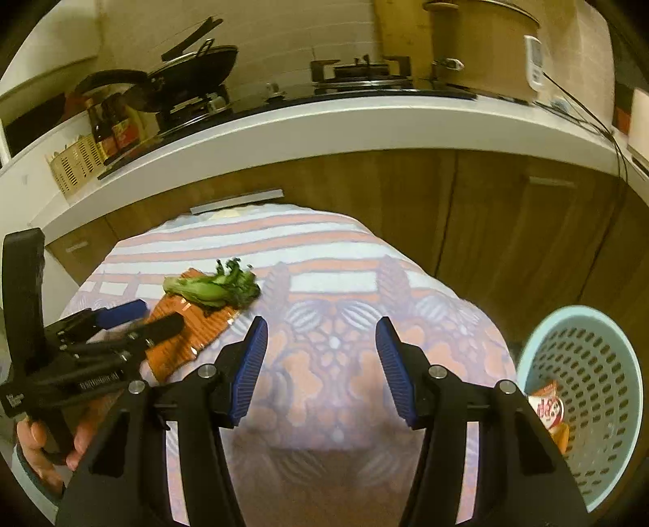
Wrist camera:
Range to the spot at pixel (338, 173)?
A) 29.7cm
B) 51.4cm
A
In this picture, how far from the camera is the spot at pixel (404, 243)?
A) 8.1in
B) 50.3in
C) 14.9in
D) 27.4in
C
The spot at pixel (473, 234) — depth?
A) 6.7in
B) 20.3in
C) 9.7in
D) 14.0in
D
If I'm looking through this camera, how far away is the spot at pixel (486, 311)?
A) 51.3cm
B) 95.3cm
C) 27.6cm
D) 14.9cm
A
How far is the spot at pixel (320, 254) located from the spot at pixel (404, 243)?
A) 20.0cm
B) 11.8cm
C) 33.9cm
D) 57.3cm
A
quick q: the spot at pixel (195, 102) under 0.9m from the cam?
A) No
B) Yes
B
